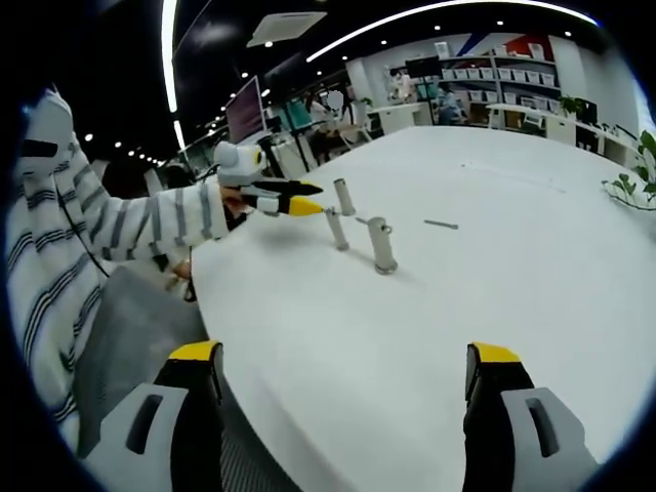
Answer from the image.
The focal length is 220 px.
[request] Point column 479, row 380 is how far from the camera (cm)? Round it.
[reply] 6 cm
[request] how far apart point column 383, row 346 and point column 422, row 96
In cm, please. Round it.
[reply] 419 cm
[request] Can you measure point column 346, row 415 to point column 504, row 167 (cm)? Round it.
[reply] 56 cm
[request] I'd like to know which is nearer the camera: point column 504, row 167 or point column 276, row 93.
[reply] point column 504, row 167
[request] For this image, determine the depth of point column 383, row 346. In cm, please. Round it.
[reply] 18 cm
